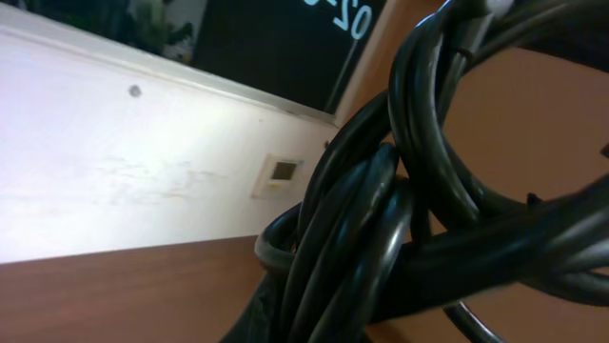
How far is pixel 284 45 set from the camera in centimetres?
71.7

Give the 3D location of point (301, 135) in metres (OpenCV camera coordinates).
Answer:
(-0.011, -0.098, 0.837)

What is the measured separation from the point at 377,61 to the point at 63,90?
733mm

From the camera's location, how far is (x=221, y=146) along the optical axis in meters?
0.678

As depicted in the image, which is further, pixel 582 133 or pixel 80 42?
pixel 582 133

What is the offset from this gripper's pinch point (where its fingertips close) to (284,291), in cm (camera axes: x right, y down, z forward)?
(-0.4, -0.6, -2.4)

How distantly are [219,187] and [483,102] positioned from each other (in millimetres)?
633

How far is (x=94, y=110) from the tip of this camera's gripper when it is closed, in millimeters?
530

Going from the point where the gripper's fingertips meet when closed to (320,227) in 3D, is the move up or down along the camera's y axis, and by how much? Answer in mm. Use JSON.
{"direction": "up", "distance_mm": 21}

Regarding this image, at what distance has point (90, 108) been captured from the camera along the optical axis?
0.480 meters

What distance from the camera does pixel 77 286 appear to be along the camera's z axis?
0.520 m

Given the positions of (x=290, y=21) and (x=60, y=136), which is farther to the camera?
(x=290, y=21)

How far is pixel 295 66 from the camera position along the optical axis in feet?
2.526

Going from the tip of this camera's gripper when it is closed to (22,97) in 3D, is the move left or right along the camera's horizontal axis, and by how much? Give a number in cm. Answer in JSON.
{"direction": "left", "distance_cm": 38.8}

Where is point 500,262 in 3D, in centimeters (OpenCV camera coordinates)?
(3.6, 1.7, 5.7)

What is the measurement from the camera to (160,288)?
0.590 m

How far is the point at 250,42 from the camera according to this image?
660 mm

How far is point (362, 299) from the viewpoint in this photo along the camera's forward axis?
2.37 inches

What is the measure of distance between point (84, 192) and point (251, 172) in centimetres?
35.2

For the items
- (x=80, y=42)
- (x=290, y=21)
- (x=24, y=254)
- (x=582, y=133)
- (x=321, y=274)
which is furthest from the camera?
(x=290, y=21)

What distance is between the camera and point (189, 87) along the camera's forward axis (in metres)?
0.571

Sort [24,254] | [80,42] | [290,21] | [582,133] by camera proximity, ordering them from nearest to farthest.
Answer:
[80,42]
[24,254]
[582,133]
[290,21]

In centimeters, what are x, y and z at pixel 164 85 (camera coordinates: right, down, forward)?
(-24.7, -15.2, 53.8)

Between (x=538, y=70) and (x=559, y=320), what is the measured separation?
19.14 inches

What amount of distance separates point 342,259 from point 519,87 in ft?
2.470

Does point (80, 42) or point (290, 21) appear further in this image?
point (290, 21)
